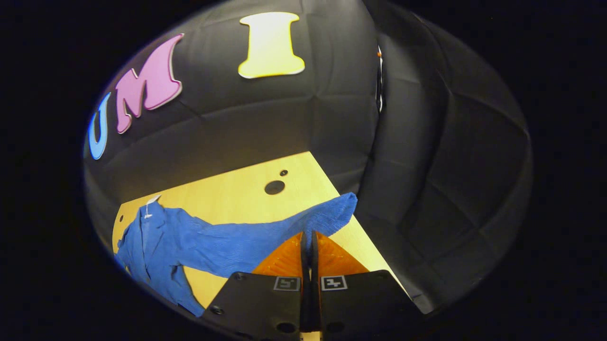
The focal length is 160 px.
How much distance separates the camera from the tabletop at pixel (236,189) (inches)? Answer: 15.8
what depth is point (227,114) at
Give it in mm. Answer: 345
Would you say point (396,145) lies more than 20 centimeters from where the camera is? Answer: yes
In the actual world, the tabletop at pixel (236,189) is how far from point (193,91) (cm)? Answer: 34.5
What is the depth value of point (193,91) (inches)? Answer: 10.0
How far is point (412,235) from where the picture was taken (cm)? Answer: 52.9
